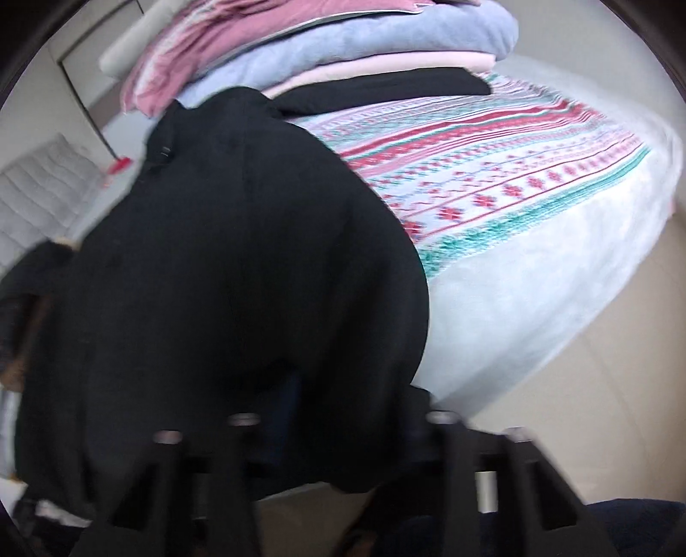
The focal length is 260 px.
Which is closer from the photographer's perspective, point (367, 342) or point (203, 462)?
point (203, 462)

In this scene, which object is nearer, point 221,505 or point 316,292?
point 221,505

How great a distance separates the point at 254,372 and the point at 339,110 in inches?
15.32

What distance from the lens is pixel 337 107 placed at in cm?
32.8

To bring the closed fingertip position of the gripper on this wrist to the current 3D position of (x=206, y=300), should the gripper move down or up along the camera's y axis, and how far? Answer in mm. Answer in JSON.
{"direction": "up", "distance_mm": 35}

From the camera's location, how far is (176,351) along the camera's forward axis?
0.123 m

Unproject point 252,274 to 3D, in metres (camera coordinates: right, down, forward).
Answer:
(-0.048, -0.013, 0.132)

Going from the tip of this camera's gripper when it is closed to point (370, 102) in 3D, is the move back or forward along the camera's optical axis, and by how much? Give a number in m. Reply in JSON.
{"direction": "forward", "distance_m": 0.192}

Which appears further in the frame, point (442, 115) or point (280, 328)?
point (442, 115)

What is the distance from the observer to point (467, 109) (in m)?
0.246

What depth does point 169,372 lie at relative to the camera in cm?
11.9

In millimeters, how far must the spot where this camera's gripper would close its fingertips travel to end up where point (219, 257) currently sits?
94

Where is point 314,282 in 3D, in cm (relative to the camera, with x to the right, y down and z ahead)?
(-1.4, -0.7, 12.2)

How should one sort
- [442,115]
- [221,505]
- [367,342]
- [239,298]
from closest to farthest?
[221,505] → [367,342] → [239,298] → [442,115]

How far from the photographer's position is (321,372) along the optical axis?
0.106m

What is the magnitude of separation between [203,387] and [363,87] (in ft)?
1.484

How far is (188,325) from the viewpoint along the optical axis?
0.128 m

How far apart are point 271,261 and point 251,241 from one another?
2.0cm

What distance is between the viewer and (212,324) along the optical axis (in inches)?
5.00

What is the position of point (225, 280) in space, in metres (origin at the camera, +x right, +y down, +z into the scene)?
(-0.064, -0.010, 0.133)

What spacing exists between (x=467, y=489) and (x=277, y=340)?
0.322ft

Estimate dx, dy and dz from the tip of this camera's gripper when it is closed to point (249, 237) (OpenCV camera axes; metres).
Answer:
(-0.055, -0.071, 0.010)

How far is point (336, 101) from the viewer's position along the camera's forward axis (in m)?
0.329

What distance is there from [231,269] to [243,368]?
54 millimetres

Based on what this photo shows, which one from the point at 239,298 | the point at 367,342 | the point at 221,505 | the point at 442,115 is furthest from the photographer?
the point at 442,115

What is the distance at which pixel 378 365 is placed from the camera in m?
0.095

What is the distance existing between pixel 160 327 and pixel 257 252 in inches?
3.00
